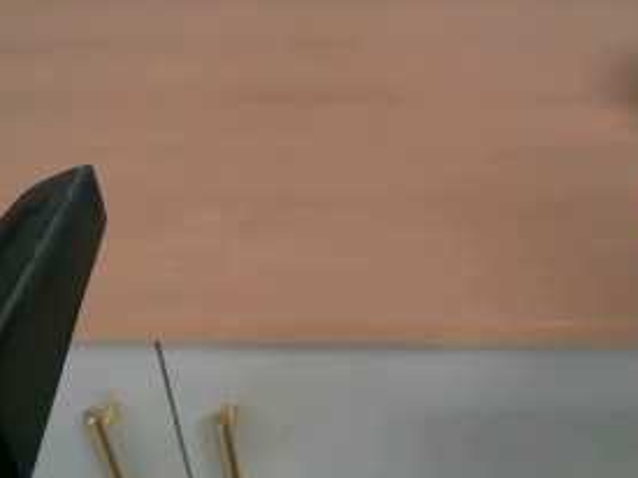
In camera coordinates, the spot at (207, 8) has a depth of 775 mm.
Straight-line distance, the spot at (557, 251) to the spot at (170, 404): 261 mm.
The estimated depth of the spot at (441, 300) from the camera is 441 mm.
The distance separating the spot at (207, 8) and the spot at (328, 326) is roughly 464 mm.
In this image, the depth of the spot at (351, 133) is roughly 580 mm.
